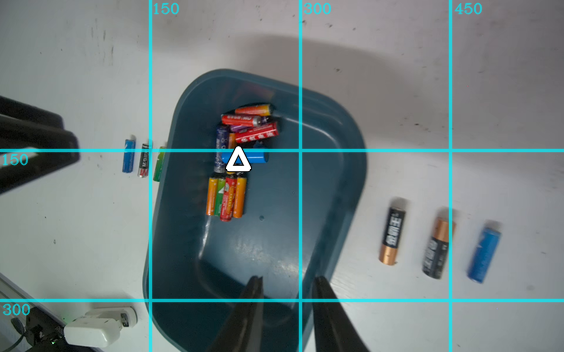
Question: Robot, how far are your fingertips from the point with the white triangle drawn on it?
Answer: The gap between the jaw tips and the point with the white triangle drawn on it is about 5.3 in.

